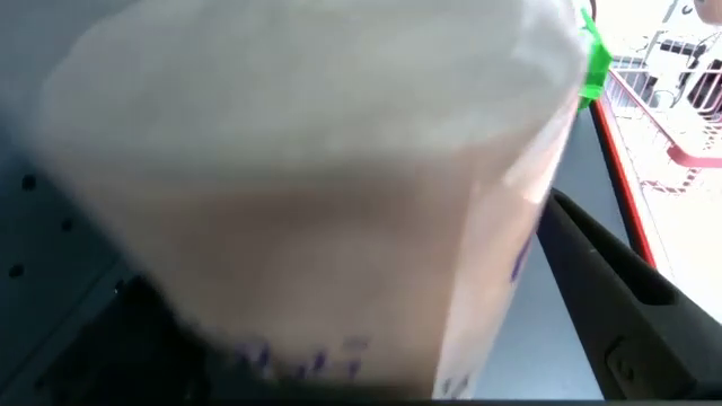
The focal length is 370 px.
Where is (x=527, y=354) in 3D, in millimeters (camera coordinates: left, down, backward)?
(-91, 83, -202)

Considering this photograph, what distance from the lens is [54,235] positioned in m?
0.166

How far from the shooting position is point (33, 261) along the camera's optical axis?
0.161 meters

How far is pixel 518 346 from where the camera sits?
206mm

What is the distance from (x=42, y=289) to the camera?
0.164 meters

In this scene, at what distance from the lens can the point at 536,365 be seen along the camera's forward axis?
0.650 ft

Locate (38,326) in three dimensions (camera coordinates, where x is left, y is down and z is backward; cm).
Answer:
(14.6, 5.5, -16.2)

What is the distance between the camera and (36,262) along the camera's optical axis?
162mm

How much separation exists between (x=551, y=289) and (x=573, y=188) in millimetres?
100

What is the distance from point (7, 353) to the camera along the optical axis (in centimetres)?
15.4

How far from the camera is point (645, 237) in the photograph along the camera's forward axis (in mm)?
254

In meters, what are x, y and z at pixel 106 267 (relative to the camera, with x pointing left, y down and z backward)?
(0.131, 0.032, -0.185)

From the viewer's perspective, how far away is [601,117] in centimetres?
35.7
